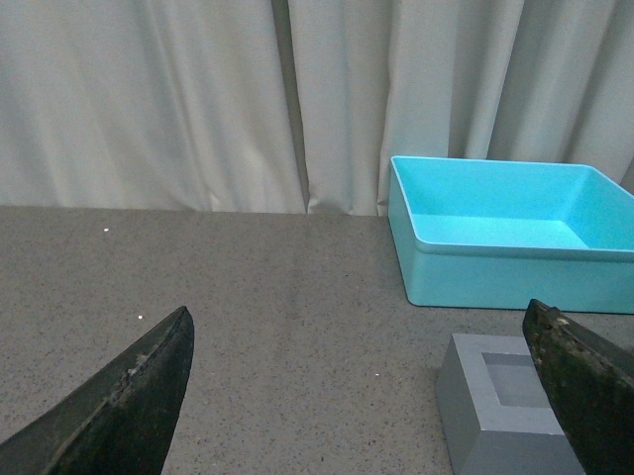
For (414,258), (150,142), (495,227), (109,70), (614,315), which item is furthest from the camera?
(495,227)

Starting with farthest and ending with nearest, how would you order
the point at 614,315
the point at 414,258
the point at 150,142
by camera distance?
the point at 150,142, the point at 614,315, the point at 414,258

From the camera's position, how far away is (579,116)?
622mm

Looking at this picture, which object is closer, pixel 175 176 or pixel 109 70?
pixel 109 70

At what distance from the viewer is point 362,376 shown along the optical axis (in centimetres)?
40.0

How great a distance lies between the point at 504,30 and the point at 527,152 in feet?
0.636

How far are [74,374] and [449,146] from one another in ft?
1.895

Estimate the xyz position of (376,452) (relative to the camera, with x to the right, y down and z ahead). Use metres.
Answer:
(0.052, 0.179, 0.336)

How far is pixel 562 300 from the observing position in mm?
467

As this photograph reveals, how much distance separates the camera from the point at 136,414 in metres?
0.072

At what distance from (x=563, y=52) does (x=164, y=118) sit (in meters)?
0.570

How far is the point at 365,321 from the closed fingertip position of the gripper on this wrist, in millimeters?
374

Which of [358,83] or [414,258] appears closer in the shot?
[414,258]

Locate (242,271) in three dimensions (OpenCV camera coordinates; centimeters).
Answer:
(-10.0, 3.7, 53.5)

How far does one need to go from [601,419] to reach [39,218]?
75.2cm

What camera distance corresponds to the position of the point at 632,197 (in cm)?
53.3

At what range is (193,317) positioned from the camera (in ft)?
1.513

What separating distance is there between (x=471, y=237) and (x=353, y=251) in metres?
0.194

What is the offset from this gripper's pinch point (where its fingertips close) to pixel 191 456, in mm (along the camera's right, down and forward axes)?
(-115, 160, 227)

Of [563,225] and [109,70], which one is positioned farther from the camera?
[563,225]

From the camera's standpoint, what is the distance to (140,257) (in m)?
0.553

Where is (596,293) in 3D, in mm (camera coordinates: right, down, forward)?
(327, 58, 457)

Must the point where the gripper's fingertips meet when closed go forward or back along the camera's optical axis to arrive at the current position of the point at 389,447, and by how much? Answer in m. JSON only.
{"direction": "forward", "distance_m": 0.238}

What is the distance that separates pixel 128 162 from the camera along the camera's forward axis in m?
0.618

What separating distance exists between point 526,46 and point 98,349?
2.183 ft

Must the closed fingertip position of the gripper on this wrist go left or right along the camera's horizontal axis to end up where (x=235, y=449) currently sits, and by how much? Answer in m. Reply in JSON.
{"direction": "left", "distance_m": 0.079}

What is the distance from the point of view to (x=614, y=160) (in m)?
0.623
